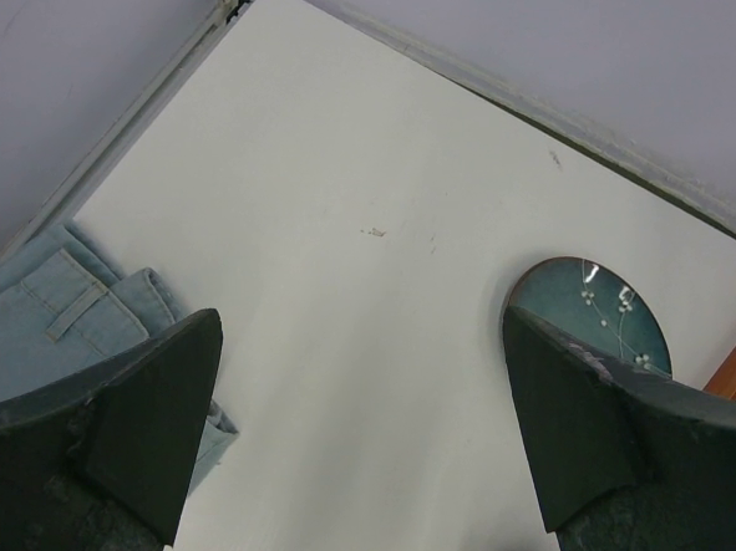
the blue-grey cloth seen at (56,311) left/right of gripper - left
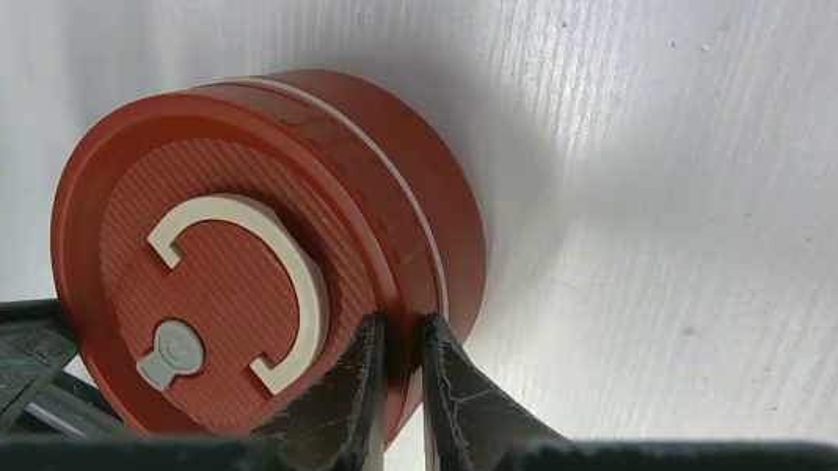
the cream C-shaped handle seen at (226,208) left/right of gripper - left
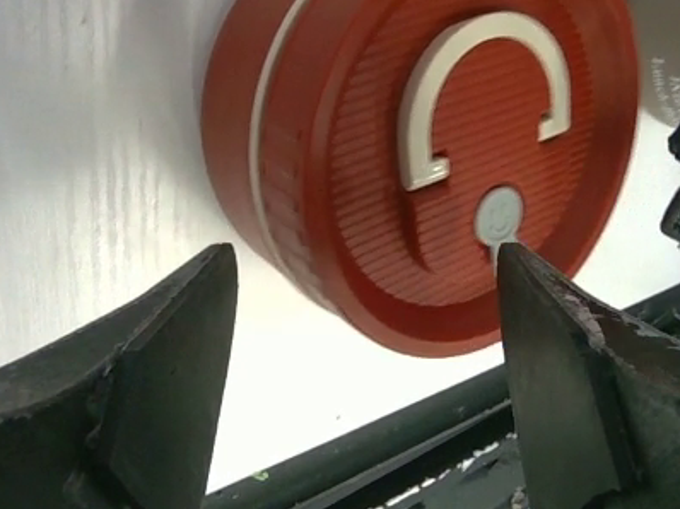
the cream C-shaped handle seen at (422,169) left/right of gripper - right
